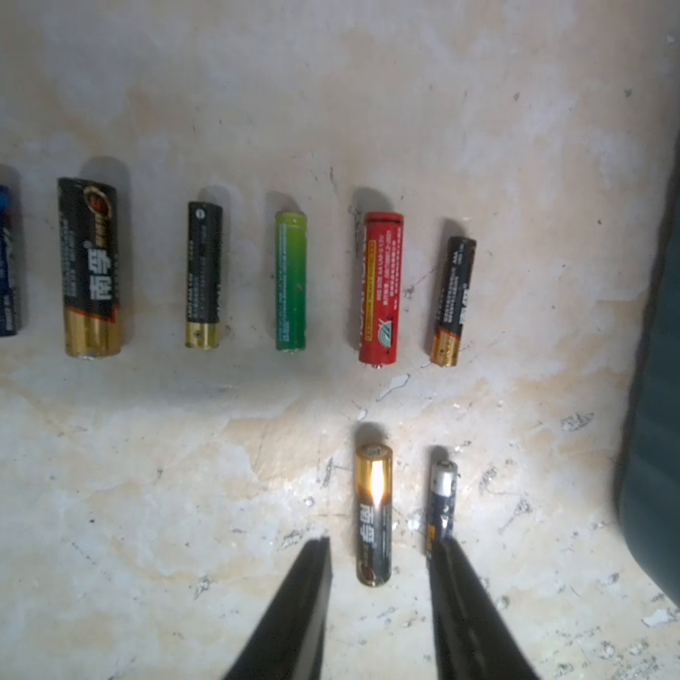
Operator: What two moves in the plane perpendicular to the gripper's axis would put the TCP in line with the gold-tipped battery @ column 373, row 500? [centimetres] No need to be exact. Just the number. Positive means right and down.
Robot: (-1, 2)
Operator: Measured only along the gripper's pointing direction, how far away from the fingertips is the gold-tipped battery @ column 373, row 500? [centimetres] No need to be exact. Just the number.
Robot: 4
